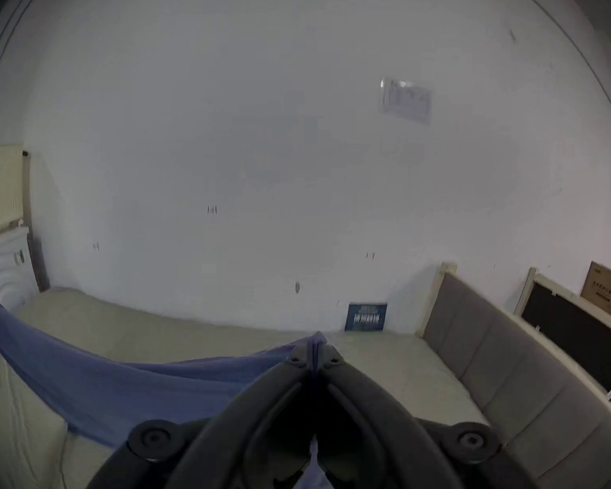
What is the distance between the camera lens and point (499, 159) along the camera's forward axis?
768 millimetres

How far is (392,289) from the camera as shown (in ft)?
2.976

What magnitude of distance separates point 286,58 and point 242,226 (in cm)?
63.6

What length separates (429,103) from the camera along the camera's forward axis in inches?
27.62

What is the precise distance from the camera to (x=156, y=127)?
26.43 inches

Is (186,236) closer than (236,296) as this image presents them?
Yes

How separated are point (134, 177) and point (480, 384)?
4.625ft

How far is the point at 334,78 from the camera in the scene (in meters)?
0.670

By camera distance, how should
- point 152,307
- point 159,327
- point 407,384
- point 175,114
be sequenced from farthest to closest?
1. point 152,307
2. point 159,327
3. point 175,114
4. point 407,384

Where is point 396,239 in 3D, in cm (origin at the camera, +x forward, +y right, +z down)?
(84.8, 35.7, -2.1)

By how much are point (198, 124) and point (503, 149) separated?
132.8 centimetres

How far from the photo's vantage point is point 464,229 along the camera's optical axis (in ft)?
2.798

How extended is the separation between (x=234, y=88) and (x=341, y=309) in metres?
0.945

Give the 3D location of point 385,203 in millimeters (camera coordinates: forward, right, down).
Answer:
(806, 296, -153)

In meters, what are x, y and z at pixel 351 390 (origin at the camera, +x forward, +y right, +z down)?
(0.068, 0.015, 0.051)

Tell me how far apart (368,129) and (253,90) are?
1.407 feet

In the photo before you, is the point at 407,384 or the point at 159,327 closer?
the point at 407,384

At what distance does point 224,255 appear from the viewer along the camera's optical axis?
0.824 metres

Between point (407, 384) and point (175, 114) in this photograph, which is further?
point (175, 114)

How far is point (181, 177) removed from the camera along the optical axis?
73.4 cm

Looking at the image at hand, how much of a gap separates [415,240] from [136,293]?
1.238m

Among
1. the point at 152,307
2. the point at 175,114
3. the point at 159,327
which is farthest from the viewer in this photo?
the point at 152,307

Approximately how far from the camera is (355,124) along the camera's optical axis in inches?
28.42
